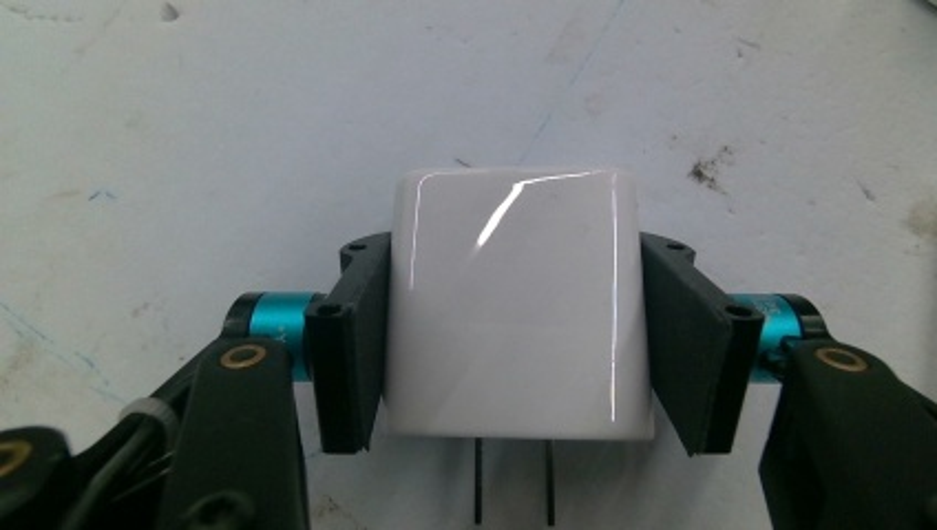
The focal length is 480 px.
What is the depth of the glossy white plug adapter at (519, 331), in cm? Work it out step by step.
Actual span ≈ 4.4 cm
Edges: (519, 171), (519, 436)
Apparent span = 436 - 171 = 265 px
Distance from the camera = focal length × actual span / apparent span = 480 × 4.4 / 265 = 8.0 cm
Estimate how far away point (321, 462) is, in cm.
10.5
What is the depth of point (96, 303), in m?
0.118
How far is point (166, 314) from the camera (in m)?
0.117
